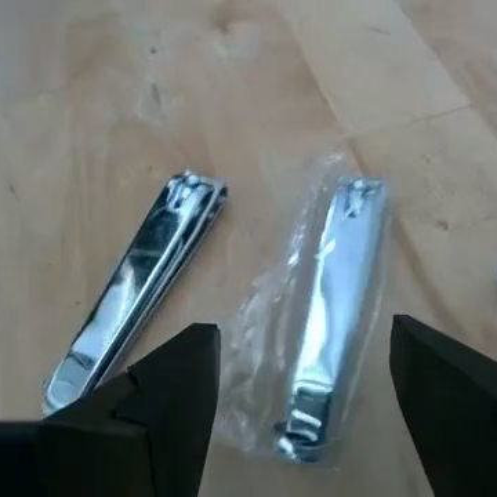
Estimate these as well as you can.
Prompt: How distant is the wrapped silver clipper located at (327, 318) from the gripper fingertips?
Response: Approx. 10 mm

